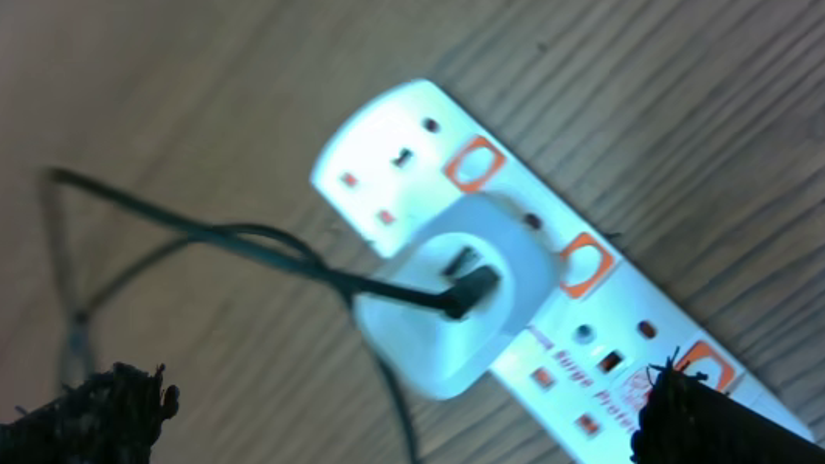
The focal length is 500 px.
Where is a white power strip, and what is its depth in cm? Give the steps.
Pixel: (413, 155)
Edge pixels: (491, 371), (610, 247)
Apparent size = √((610 − 491)² + (371 − 247)²) = 172 px
Physical size ≈ 6.5 cm
Distance from the camera = focal length × physical size ÷ apparent size = 500 × 6.5 ÷ 172 = 18.9 cm
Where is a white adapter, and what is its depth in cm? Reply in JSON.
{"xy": [439, 349], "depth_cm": 16.7}
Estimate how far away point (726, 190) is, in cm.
19.0
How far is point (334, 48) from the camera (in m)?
0.241
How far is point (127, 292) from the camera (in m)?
0.287
